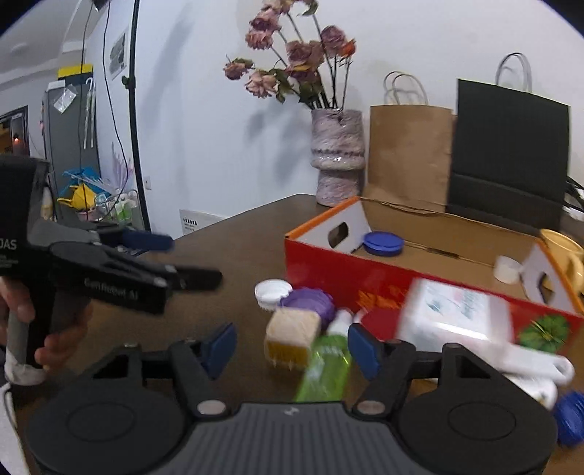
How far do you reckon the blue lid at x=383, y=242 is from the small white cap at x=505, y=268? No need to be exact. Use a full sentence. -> distance from the blue lid at x=383, y=242 to the small white cap at x=505, y=268 is roughly 20 cm
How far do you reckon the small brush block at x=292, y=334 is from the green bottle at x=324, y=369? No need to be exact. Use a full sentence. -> distance from the small brush block at x=292, y=334 to the green bottle at x=324, y=369 is roughly 4 cm
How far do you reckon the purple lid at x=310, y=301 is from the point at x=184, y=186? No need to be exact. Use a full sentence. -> distance from the purple lid at x=310, y=301 to the point at x=184, y=186 is roughly 115 cm
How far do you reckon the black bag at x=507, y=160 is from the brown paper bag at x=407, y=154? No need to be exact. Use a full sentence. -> distance from the black bag at x=507, y=160 to the brown paper bag at x=407, y=154 is roughly 23 cm
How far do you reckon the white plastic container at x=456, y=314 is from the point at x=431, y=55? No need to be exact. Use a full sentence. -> distance from the white plastic container at x=456, y=314 to the point at x=431, y=55 is roughly 61 cm
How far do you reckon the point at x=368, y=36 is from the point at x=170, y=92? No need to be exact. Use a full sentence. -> distance from the point at x=368, y=36 to the point at x=170, y=92 is roughly 97 cm
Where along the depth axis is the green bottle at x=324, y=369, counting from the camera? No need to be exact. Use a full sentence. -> The distance from the camera to the green bottle at x=324, y=369 comes out to 18 cm.
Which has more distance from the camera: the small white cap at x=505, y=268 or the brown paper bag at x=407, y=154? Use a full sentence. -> Out of the brown paper bag at x=407, y=154 and the small white cap at x=505, y=268, the one further from the camera is the brown paper bag.
